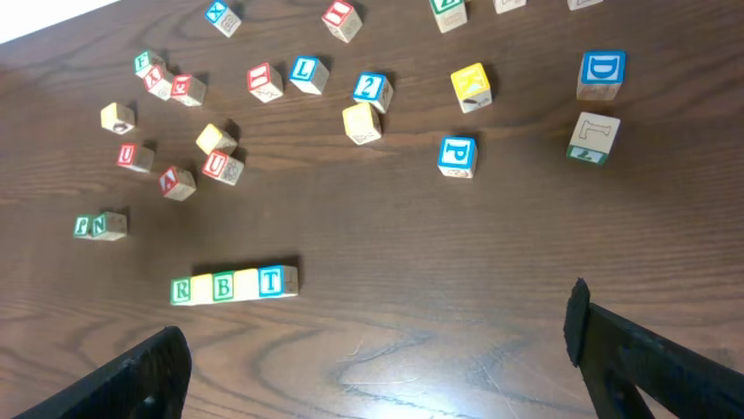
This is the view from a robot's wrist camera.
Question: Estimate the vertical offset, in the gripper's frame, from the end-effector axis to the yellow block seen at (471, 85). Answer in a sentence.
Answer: The gripper's vertical error to the yellow block seen at (471, 85), expressed in its own frame, is 1.2 in up.

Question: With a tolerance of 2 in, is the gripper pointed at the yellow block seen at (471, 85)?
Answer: No.

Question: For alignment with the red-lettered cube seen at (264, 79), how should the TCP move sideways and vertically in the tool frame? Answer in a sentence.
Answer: The offset is 4.9 in left and 1.0 in up.

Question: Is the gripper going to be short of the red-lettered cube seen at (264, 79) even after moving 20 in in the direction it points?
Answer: No.

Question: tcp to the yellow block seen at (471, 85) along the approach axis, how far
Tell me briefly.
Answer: Around 11.7 in forward.

